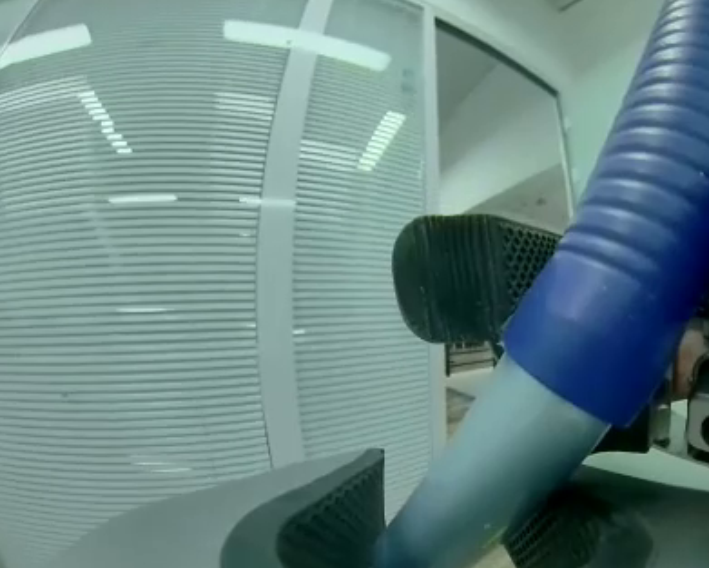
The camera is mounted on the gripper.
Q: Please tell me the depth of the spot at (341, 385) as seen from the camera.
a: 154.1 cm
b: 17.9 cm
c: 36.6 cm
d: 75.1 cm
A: d: 75.1 cm
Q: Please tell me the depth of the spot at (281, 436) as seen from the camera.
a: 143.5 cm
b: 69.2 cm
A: b: 69.2 cm
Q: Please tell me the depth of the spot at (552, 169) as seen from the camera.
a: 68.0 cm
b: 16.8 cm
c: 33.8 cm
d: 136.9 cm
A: d: 136.9 cm
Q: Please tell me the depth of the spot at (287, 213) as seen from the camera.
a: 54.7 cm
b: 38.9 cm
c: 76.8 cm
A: c: 76.8 cm
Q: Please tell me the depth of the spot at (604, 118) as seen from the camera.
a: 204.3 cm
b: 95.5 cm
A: b: 95.5 cm
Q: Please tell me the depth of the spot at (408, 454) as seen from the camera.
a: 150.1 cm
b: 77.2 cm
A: b: 77.2 cm
